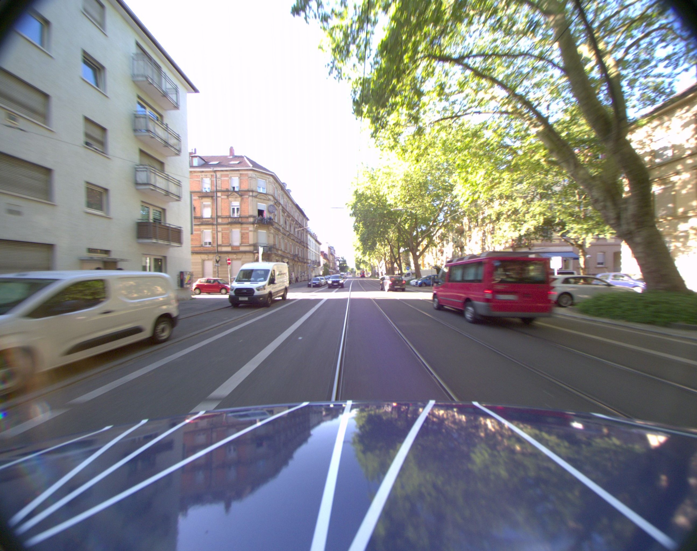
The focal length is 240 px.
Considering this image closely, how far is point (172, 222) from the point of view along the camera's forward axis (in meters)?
14.8

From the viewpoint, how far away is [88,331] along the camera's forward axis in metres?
4.37

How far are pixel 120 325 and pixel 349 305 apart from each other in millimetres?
9795

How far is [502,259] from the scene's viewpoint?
7251 millimetres

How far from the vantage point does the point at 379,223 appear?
34.2 m

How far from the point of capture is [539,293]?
5942mm

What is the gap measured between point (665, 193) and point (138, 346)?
29.4 meters

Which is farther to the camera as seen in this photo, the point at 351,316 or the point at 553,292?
the point at 351,316

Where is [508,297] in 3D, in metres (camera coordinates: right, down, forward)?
(3.87, 0.47, 5.97)

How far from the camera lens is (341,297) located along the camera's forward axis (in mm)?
18264

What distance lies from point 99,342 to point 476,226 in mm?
46950

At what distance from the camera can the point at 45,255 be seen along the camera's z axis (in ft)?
28.9

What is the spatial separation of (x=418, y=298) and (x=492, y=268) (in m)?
9.99

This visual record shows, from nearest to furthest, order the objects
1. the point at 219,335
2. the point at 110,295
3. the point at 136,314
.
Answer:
1. the point at 110,295
2. the point at 136,314
3. the point at 219,335

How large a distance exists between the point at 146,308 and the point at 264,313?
6.29m

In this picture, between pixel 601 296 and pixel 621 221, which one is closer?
pixel 621 221

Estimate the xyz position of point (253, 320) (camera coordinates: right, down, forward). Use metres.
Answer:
(-3.84, 1.68, 9.80)

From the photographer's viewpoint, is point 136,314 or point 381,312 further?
point 381,312

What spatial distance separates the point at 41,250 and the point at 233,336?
812cm

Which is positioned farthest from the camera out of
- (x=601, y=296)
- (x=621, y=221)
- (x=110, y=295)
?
(x=601, y=296)

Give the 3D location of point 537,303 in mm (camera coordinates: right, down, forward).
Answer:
(4553, 622, 5948)

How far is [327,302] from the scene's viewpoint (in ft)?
50.3

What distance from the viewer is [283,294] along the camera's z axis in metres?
15.9
